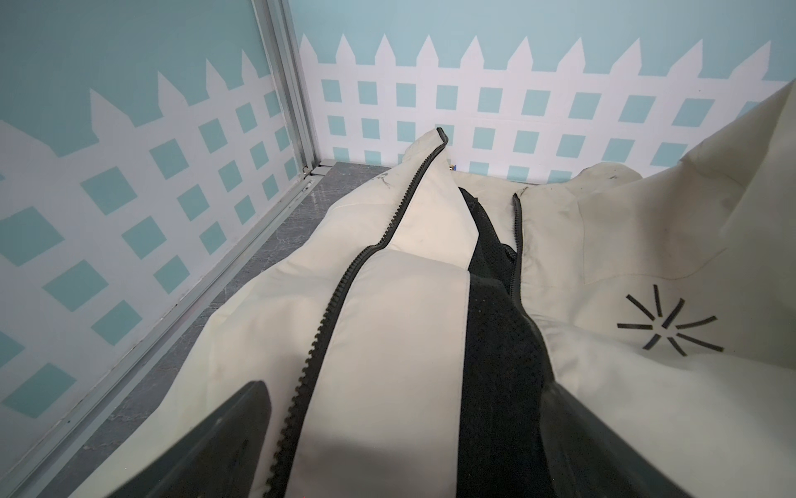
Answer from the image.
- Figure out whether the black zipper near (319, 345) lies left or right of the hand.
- That's left.
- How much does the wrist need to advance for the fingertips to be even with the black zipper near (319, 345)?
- About 2.2 centimeters along the axis.
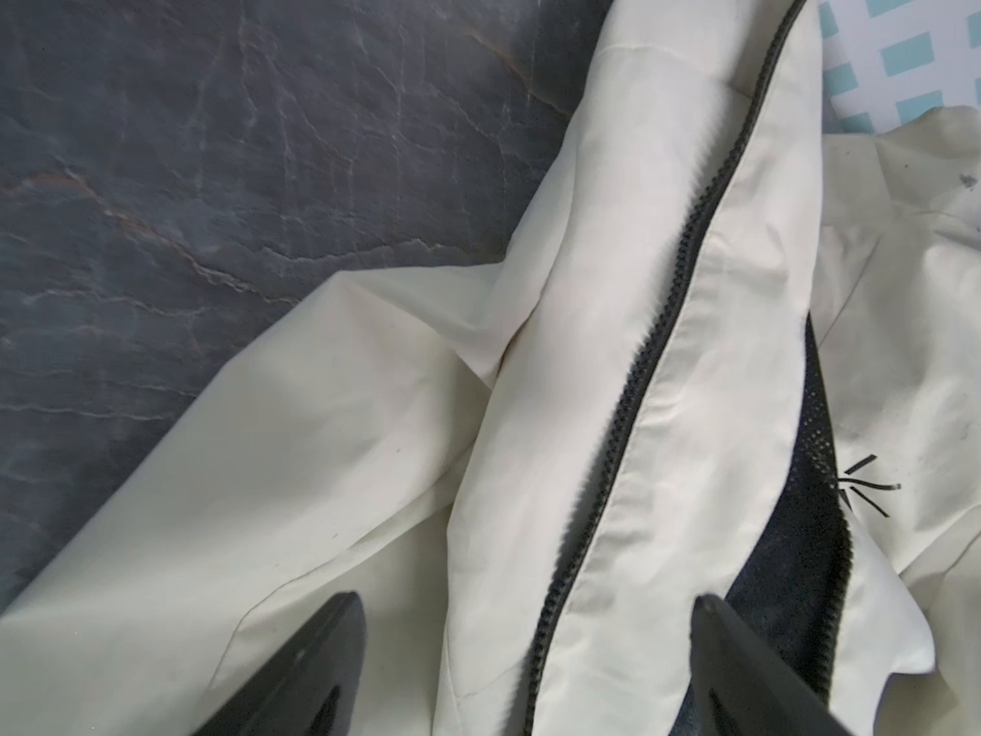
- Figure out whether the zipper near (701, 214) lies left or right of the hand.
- That's right.
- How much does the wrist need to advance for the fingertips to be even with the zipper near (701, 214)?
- About 10.3 centimeters along the axis.
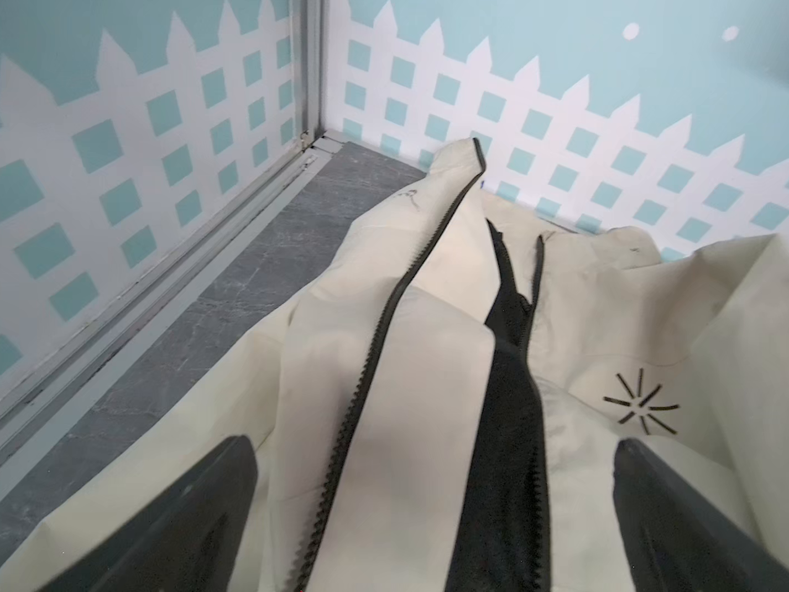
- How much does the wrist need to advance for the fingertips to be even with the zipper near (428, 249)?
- About 19.8 centimeters along the axis.
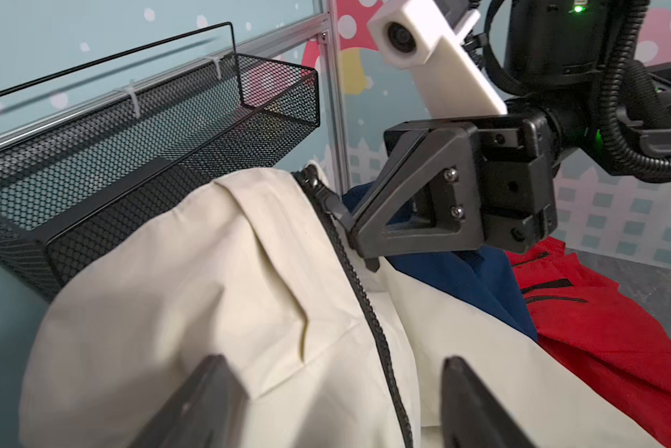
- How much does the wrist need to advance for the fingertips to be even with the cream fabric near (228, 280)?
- About 3.0 centimeters along the axis.
